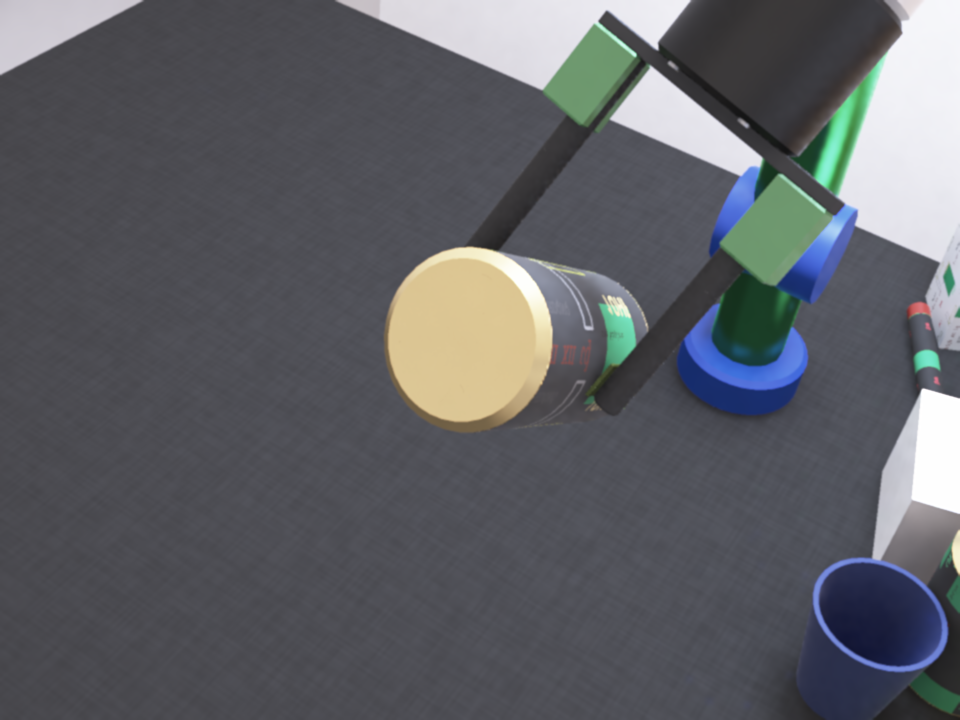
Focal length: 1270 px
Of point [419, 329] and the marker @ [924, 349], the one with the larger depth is the marker @ [924, 349].
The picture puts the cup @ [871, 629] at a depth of 78.1 centimeters.
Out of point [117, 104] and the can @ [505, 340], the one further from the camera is point [117, 104].
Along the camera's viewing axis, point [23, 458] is 84.9 centimeters out.
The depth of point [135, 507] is 82.9 centimeters.
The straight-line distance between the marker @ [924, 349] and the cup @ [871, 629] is 29.1 centimeters.
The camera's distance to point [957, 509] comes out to 78.1 centimeters.
